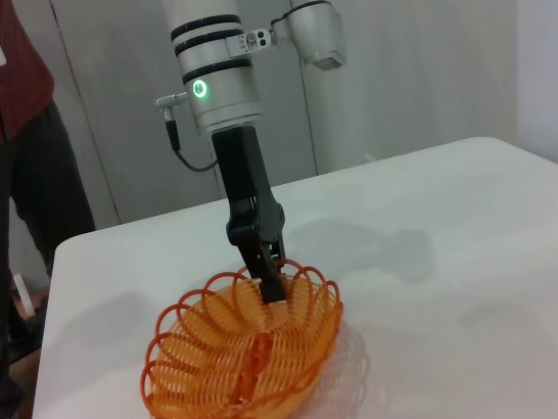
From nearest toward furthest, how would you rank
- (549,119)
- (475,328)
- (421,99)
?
(475,328)
(549,119)
(421,99)

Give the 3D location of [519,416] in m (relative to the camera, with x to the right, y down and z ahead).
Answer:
(0.149, 0.128, 0.387)

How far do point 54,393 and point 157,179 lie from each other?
1.57m

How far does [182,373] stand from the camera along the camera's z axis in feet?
1.41

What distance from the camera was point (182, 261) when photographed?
2.051ft

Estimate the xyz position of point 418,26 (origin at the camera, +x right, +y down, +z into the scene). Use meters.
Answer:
(0.245, -0.323, 1.091)

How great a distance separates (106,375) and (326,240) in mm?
250

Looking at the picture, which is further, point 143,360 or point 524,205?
point 524,205

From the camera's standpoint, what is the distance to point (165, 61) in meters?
1.83

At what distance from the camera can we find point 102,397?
1.492 feet

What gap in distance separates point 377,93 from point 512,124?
19.87 inches

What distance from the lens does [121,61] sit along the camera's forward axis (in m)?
1.81

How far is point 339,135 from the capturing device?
168.0 centimetres

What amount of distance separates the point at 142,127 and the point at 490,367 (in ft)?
5.34

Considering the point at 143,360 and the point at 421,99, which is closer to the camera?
the point at 143,360

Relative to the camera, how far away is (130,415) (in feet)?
1.42

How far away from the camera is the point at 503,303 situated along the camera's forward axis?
1.620 ft
